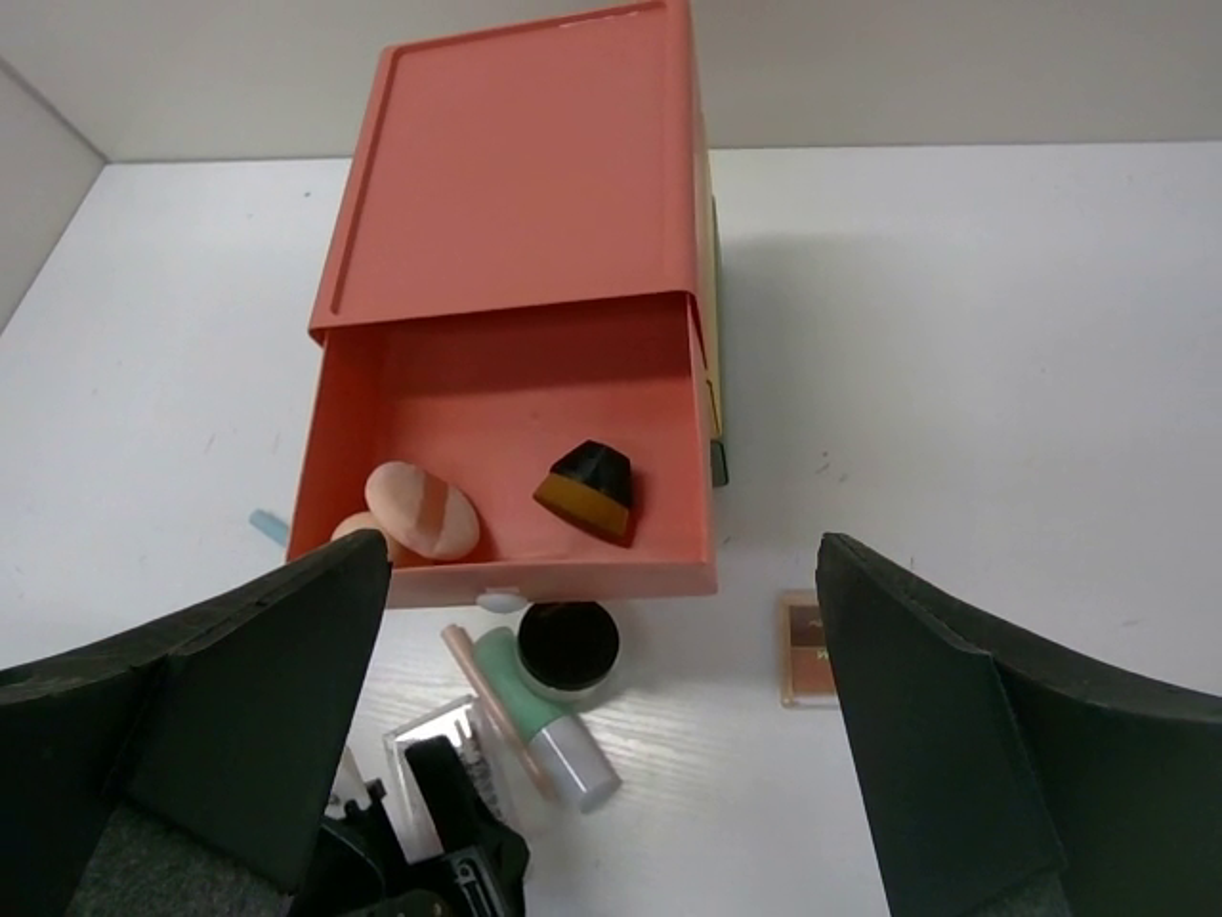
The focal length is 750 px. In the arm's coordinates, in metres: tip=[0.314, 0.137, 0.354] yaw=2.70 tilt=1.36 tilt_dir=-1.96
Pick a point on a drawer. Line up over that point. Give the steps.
Drawer: pixel (482, 396)
Going straight down, the gripper lands at: (748, 745)
Error right in the image ≈ -0.116 m
Error up in the image ≈ 0.158 m
Image right, in the arm's axes = (cos(yaw), sin(yaw)) = (cos(2.70), sin(2.70)) = (-0.904, 0.427)
Image up, in the arm's axes = (-sin(yaw), cos(yaw)) = (-0.427, -0.904)
Move = error right × image right + error up × image up = -0.116 × (-0.904, 0.427) + 0.158 × (-0.427, -0.904) = (0.037, -0.192) m
Goal = tip + move = (0.314, 0.137) + (0.037, -0.192) = (0.351, -0.055) m
Length of the move = √(0.037² + (-0.192)²) = 0.196 m
Lined up already (within 0.02 m)? 0.196 ≥ 0.02, so no
